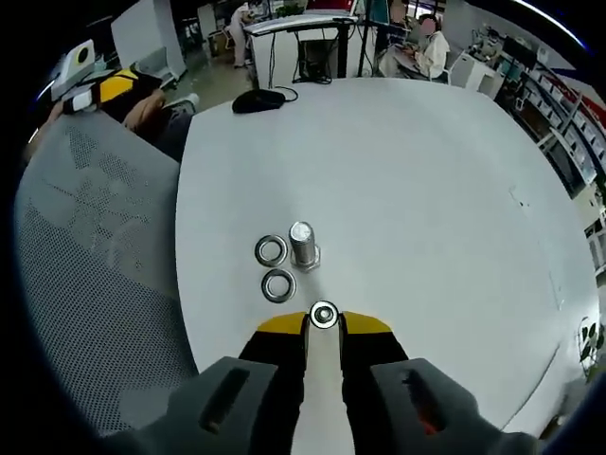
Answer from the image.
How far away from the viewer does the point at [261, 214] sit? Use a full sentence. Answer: The point at [261, 214] has a depth from the camera of 23.1 centimeters.
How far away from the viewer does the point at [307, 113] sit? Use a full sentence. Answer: The point at [307, 113] has a depth from the camera of 33.2 centimeters.
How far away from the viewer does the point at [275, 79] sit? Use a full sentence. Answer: The point at [275, 79] has a depth from the camera of 150.7 centimeters.
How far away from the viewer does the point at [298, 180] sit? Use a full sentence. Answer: The point at [298, 180] has a depth from the camera of 25.4 centimeters.
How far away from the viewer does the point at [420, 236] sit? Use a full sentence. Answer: The point at [420, 236] has a depth from the camera of 21.7 centimeters.
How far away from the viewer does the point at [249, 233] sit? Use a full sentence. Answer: The point at [249, 233] has a depth from the camera of 22.0 centimeters.
